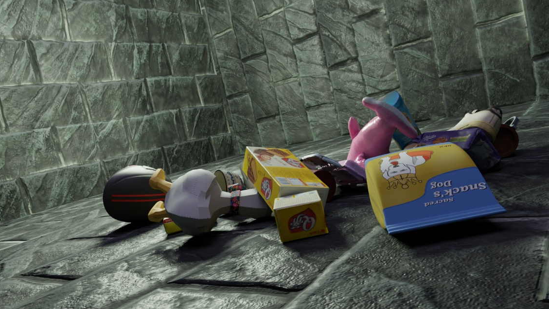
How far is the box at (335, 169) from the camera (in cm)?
109.2
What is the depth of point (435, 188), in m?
0.627
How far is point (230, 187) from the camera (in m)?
1.100
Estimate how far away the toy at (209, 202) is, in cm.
95.1
